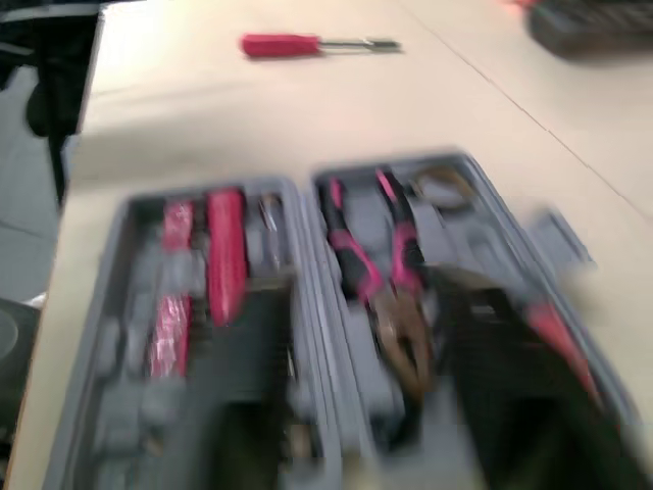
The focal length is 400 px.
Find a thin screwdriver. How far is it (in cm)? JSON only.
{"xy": [255, 45], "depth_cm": 43.4}
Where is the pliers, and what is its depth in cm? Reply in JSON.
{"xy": [400, 327], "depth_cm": 20.1}
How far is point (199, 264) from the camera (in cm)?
23.7
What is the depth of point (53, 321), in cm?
23.5
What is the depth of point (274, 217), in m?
0.26
